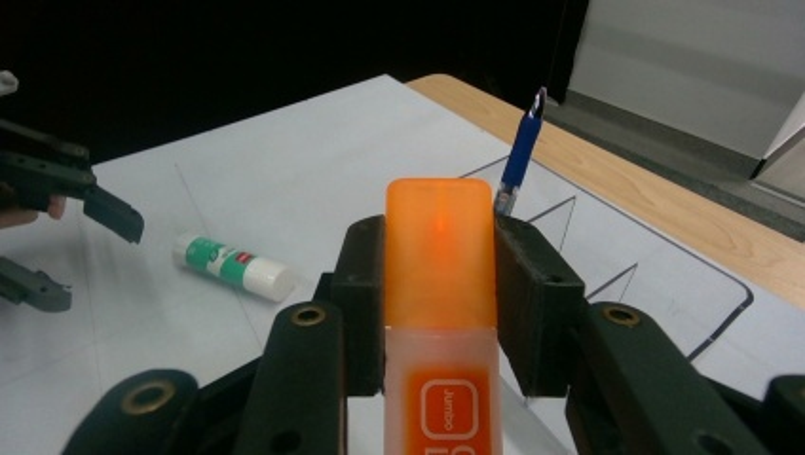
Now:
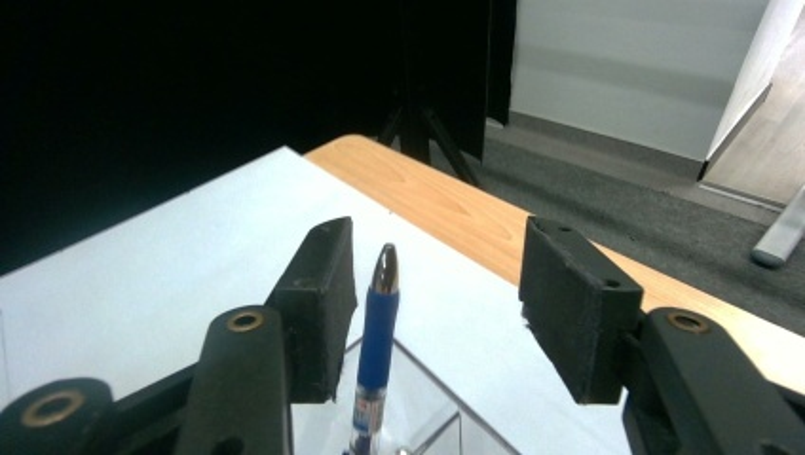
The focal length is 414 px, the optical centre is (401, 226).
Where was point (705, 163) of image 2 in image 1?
[762, 162]
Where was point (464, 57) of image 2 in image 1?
[535, 27]
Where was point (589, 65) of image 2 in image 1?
[657, 50]
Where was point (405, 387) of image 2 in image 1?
hidden
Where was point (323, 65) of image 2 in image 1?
[402, 18]
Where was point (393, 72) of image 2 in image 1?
[463, 35]
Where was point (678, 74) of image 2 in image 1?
[750, 67]
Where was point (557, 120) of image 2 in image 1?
[614, 103]
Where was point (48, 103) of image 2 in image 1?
[175, 20]
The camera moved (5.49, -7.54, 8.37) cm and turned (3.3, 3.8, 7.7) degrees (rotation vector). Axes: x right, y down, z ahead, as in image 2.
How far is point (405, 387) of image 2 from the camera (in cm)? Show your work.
Match in image 1: hidden, so can't triangulate
Estimated depth ≈ 24.6 cm
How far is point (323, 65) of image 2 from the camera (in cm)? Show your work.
Match in image 1: (402, 18)
Lens distortion: small
Corrected for the turn = (402, 18) rotated by (-3.3, -3.8, -7.7) degrees = (349, 50)
Parallax in x = 349 - 323 = 26 px
Pixels from centre = 349 - 401 = -52 px
Depth = (focal length * move right - pixels from centre * move ahead) / parallax = (414 * 5.49 - (-52) * 8.37) / 26 = (2272.86 - (-435.24)) / 26 = 2708.1 / 26 = 104.2 cm
